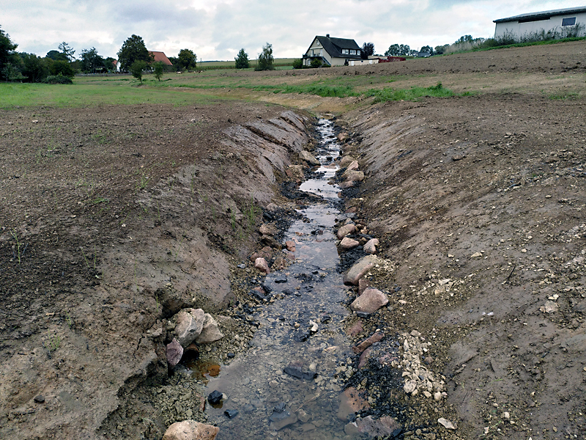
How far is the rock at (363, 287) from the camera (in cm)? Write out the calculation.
Edge pixels: (362, 278), (361, 295)
True size ≈ 31.5 cm
Size in the image = √((362 − 361)² + (295 − 278)²) = 17 px
Focal length ≈ 360 px
Distance from the camera = focal length × true size ÷ size in the image = 360 × 31.5 ÷ 17 = 667.1 cm
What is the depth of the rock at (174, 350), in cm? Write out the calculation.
Edge pixels: (174, 338), (174, 366)
True size ≈ 37.9 cm
Size in the image = 366 − 338 = 28 px
Distance from the camera = focal length × true size ÷ size in the image = 360 × 37.9 ÷ 28 = 487.3 cm
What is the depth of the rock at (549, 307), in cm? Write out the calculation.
Edge pixels: (539, 308), (557, 308)
True size ≈ 21.6 cm
Size in the image = 557 − 539 = 18 px
Distance from the camera = focal length × true size ÷ size in the image = 360 × 21.6 ÷ 18 = 432.0 cm
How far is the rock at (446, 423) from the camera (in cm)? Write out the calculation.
Edge pixels: (439, 417), (454, 429)
True size ≈ 20.0 cm
Size in the image = √((454 − 439)² + (429 − 417)²) = 19 px
Distance from the camera = focal length × true size ÷ size in the image = 360 × 20.0 ÷ 19 = 378.9 cm
